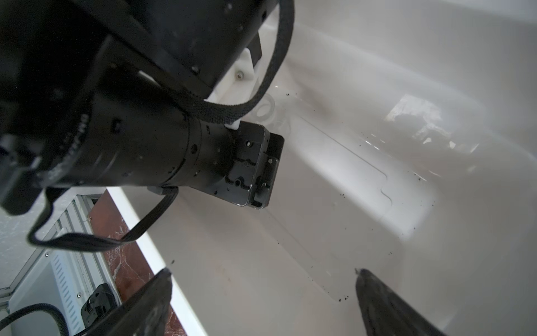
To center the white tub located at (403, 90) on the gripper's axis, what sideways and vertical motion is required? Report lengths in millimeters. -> right by 120mm / up by 72mm
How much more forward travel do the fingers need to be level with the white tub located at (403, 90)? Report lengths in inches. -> 4.1in
